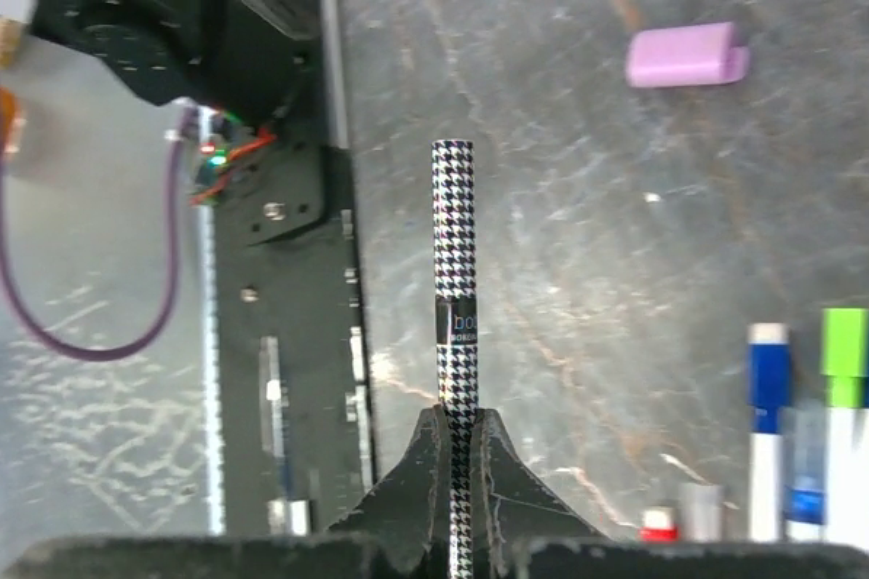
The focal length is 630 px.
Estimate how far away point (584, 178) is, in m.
0.287
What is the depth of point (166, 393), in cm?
42.1
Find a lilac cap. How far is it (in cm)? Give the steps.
Location: (681, 57)
Opposite edges: (626, 60), (748, 51)
Apparent size = sqrt((748 - 626)^2 + (60 - 51)^2) = 122 px
Actual size ≈ 4.8 cm
Depth = focal length * actual size / apparent size = 630 * 4.8 / 122 = 24.8 cm
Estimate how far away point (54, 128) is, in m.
0.540
